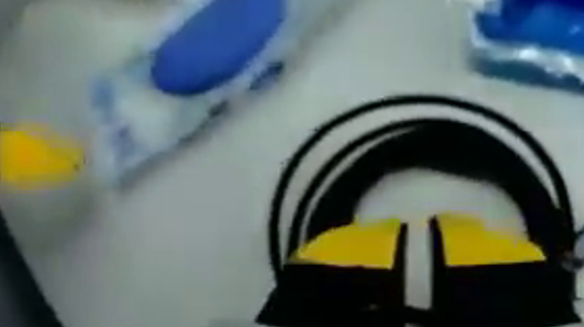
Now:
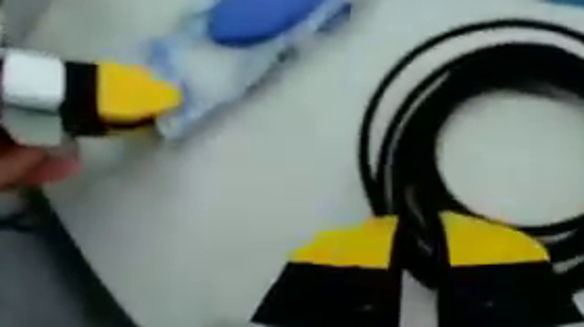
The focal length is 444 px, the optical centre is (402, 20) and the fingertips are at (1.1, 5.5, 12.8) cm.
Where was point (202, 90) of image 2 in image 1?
[141, 138]
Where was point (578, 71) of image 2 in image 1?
[493, 161]
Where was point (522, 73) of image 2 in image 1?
[441, 153]
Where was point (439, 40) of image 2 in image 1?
[357, 113]
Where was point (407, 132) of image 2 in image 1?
[320, 207]
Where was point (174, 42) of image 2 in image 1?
[120, 82]
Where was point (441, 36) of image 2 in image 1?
[359, 109]
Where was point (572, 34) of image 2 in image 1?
[491, 120]
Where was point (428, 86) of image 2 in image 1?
[343, 161]
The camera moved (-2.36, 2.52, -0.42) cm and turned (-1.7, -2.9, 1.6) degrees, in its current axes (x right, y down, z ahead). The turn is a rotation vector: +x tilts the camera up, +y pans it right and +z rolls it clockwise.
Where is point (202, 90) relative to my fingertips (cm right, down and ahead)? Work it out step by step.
Same point in image 1: (141, 138)
Lens distortion: too large to triangulate
Estimated depth ≈ 22.2 cm
Right of the camera ≈ -10.8 cm
Down from the camera ≈ 3.8 cm
Offset = (right, down, depth) - fingertips = (-10.8, 3.8, 22.2) - (1.1, 5.5, 12.8) = (-11.9, -1.7, 9.4) cm
Between the fingers? no
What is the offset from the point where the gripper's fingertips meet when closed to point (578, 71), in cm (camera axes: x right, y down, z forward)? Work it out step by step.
Same point in image 1: (493, 161)
Lens distortion: small
With the camera's turn undone = (493, 161) rotated by (1.7, 2.9, -1.6) degrees = (520, 145)
Parallax in y = 145 - 71 = 74 px
Pixels from centre = 145 - 20 = 125 px
Depth = (focal length × move down - pixels from centre × move ahead) / parallax = (444 × 2.52 - 125 × (-0.42)) / 74 = (1118.88 - (-52.5)) / 74 = 1171.38 / 74 = 15.8 cm
Right of the camera ≈ 6.7 cm
Down from the camera ≈ 1.9 cm
Offset = (right, down, depth) - fingertips = (6.7, 1.9, 15.8) - (1.1, 5.5, 12.8) = (5.6, -3.6, 3.0) cm
Between the fingers? no
